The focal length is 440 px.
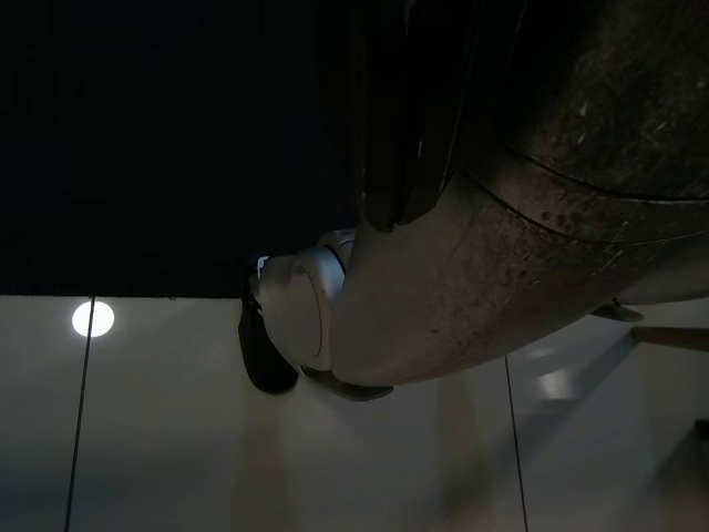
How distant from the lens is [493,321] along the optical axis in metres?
0.13

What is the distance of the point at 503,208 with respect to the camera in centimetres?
9.5

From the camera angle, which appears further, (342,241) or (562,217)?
(342,241)

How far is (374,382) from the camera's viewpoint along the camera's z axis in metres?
0.23

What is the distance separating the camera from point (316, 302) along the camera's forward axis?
0.807 ft

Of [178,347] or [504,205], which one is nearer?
[504,205]

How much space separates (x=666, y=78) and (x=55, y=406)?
1.919 feet

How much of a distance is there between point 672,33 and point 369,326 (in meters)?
0.14

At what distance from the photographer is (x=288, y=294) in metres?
0.29

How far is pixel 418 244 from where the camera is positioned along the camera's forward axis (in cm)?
13.1

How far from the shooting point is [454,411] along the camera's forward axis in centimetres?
62.6

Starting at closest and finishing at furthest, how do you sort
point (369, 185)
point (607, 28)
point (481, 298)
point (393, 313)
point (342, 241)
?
point (607, 28) → point (369, 185) → point (481, 298) → point (393, 313) → point (342, 241)

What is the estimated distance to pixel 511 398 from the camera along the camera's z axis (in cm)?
66.2

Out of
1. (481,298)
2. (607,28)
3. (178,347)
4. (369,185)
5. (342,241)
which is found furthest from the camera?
(178,347)

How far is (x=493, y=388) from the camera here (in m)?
0.66

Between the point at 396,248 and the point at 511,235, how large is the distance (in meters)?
0.05

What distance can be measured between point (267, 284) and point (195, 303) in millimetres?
232

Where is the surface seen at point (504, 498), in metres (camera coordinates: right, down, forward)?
(0.216, 0.320, 0.623)

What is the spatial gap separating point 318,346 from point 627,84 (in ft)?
0.69

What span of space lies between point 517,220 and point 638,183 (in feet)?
0.08

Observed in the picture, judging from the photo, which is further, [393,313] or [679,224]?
[393,313]

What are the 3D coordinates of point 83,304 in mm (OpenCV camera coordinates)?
(-314, 36, 509)

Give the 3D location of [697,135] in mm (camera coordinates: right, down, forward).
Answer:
(56, -23, 71)
